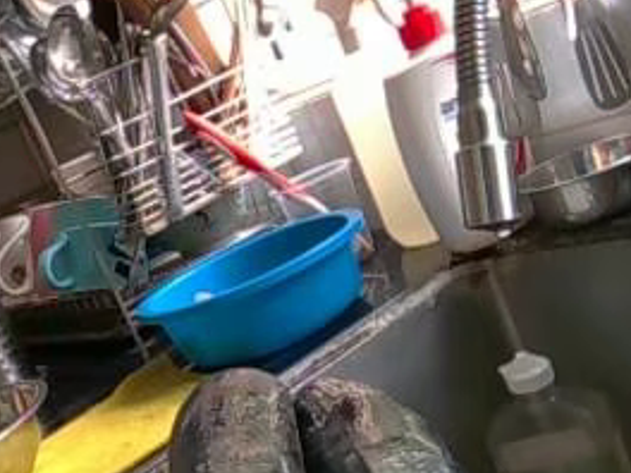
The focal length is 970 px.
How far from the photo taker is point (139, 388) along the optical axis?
2.143 ft

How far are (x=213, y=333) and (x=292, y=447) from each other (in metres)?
0.52

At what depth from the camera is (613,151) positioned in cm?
62.1

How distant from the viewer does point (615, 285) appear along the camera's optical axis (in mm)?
621

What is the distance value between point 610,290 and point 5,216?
496 millimetres

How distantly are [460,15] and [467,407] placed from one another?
1.010ft

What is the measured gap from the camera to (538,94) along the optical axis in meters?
0.65

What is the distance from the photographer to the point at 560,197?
0.59 metres

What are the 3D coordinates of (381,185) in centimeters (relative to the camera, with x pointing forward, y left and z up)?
(70.1, -4.4, 3.5)

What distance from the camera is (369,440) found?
0.257 feet

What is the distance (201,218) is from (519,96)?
0.842ft

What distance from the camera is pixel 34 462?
22.86 inches

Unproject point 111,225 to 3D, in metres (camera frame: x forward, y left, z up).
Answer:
(0.760, 0.166, 0.008)

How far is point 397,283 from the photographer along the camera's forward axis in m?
0.64

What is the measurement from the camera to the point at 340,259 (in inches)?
23.83

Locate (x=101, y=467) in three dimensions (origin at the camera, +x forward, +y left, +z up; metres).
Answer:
(0.531, 0.124, -0.133)

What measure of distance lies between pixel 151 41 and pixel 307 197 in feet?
0.53

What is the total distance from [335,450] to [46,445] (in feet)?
1.92
